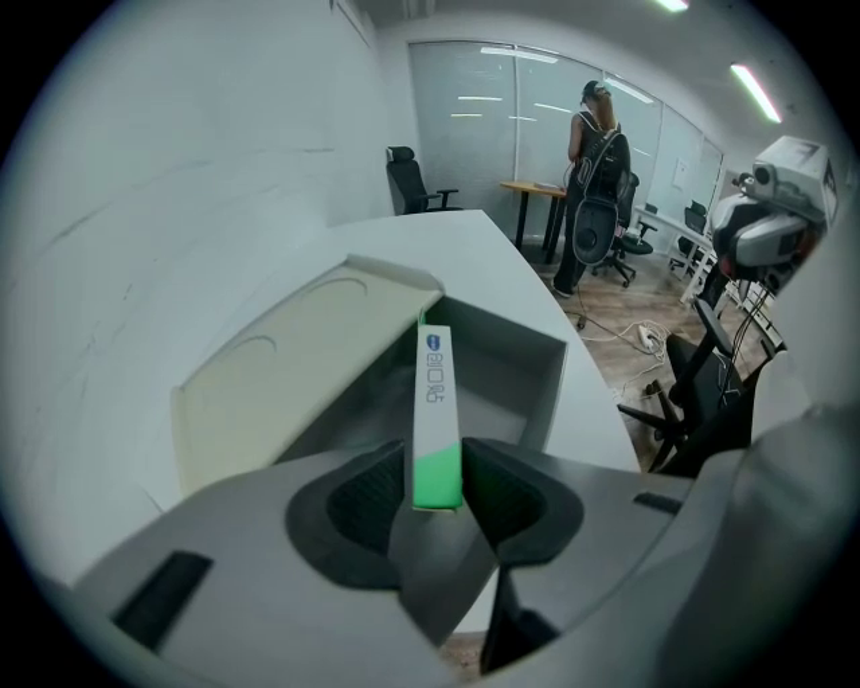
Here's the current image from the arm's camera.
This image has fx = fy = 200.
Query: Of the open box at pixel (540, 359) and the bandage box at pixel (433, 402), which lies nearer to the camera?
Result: I'd say the bandage box.
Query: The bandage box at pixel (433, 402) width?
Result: 0.022 metres or so.
